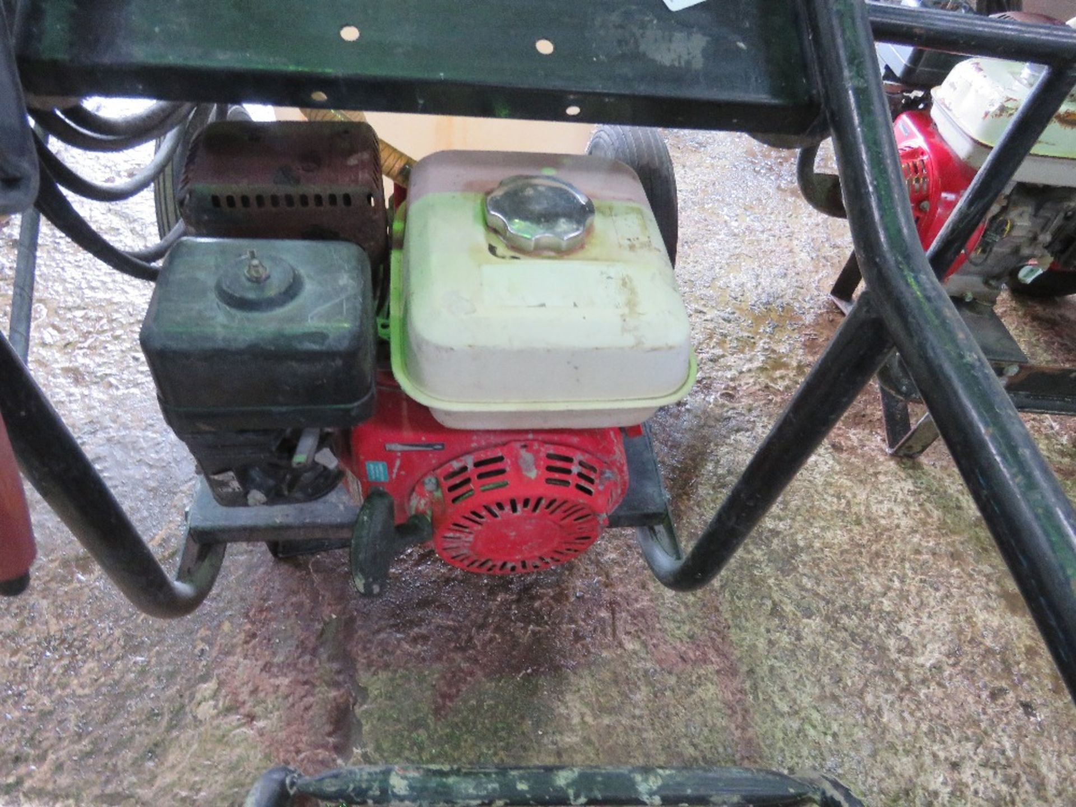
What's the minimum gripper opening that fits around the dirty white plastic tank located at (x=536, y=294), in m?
about 0.233 m

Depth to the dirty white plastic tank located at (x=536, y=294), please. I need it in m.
about 0.715 m

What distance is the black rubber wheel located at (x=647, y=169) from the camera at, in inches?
about 41.2 in

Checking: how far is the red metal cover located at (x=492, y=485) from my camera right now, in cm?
about 81.7 cm

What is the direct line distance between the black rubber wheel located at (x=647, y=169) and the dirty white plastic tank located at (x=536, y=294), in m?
about 0.388 m

